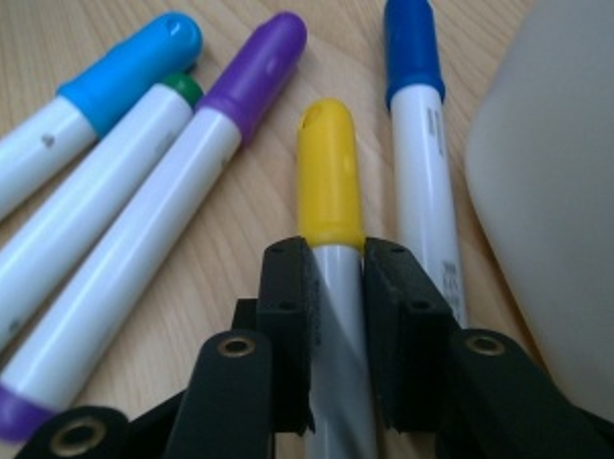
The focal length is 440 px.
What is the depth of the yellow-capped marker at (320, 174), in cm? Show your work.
True size ≈ 1.6 cm
Opposite edges: (297, 174), (358, 174)
Size in the image = 358 - 297 = 61 px
Depth = focal length · true size / size in the image = 440 · 1.6 / 61 = 11.5 cm
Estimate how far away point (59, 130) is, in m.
0.114
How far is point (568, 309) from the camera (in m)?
0.090
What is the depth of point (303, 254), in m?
0.087
